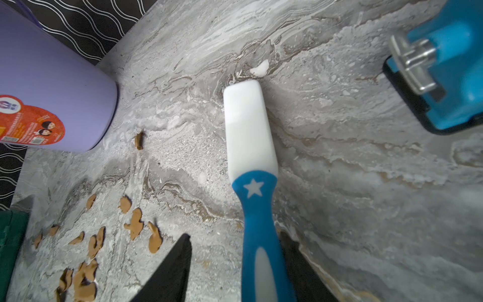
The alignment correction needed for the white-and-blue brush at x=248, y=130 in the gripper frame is 1 centimetre to the right and 4 centimetres up.
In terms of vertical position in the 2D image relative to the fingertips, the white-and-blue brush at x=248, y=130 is further up.
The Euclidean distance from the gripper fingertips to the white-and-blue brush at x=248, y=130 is 7 centimetres.
